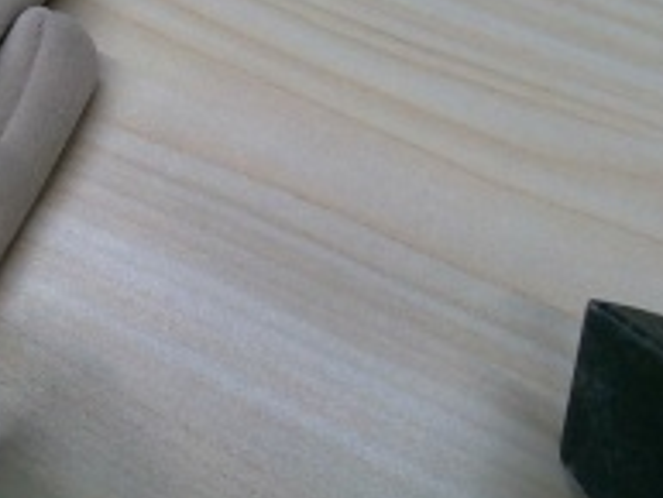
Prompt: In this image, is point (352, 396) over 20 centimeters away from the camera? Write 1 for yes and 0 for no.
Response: 0

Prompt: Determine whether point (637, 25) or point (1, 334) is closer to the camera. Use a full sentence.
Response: Comparing point (637, 25) with point (1, 334), the nearer to the camera is point (1, 334).

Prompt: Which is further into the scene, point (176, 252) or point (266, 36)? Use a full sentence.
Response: Measured from the camera, the farther of point (176, 252) and point (266, 36) is point (266, 36).

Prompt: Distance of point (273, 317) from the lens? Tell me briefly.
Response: The depth of point (273, 317) is 11.3 centimeters.

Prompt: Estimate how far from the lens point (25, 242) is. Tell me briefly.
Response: The camera is separated from point (25, 242) by 11.4 centimeters.

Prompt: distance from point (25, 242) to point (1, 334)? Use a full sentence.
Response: Point (1, 334) lies at a distance from point (25, 242) of about 1.6 centimeters.

